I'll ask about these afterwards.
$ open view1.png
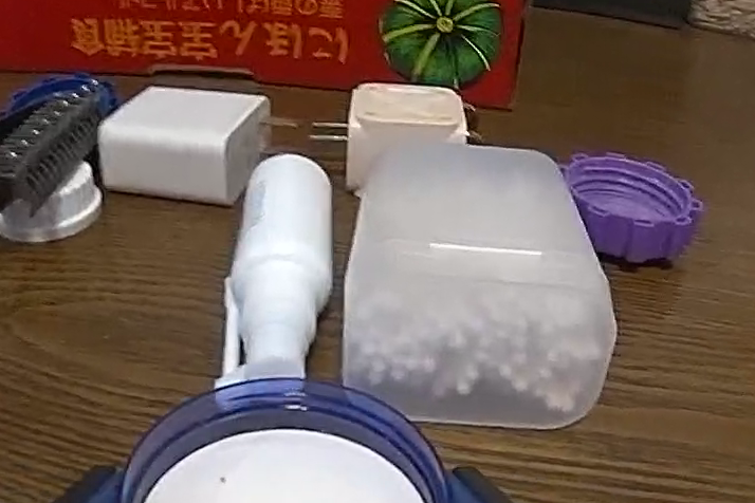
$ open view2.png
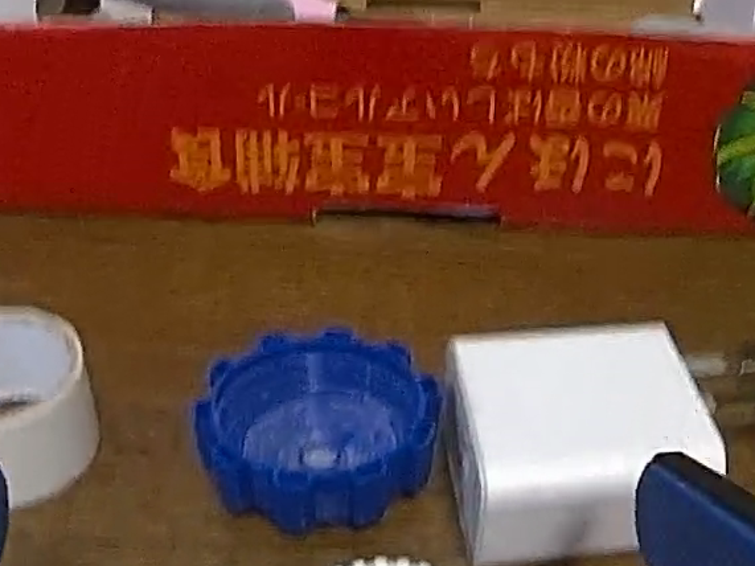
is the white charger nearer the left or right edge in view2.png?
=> right
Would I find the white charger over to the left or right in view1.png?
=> left
